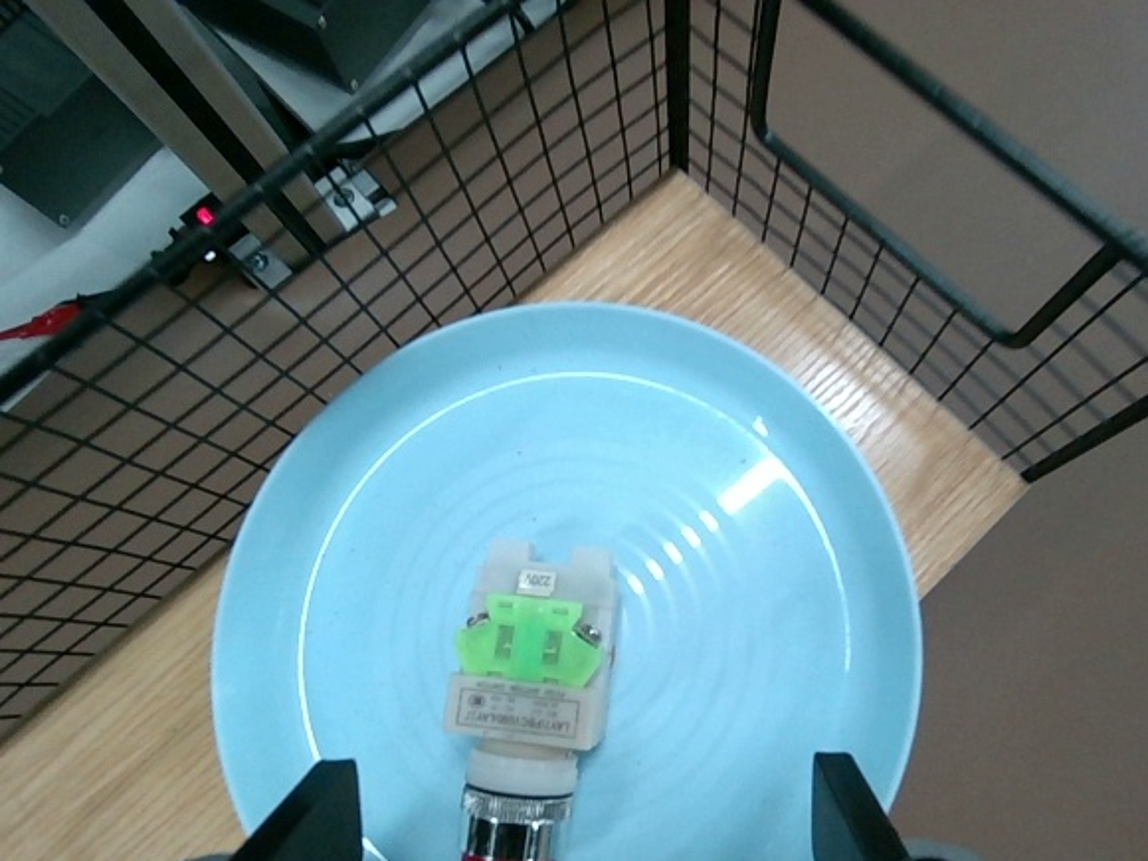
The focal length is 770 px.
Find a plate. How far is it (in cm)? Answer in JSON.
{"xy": [755, 596], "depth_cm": 21.8}
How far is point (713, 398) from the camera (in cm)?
22.7
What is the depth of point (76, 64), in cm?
41.9
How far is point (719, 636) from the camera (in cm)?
21.6
